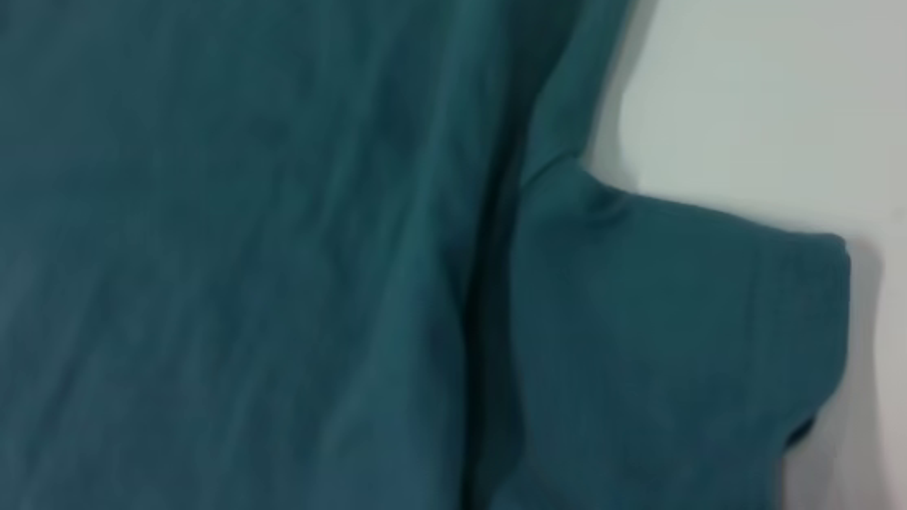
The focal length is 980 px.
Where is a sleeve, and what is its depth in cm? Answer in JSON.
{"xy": [678, 338], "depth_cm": 22.7}
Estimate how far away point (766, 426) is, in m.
0.213
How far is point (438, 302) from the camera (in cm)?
23.4
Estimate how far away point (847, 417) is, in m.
0.215
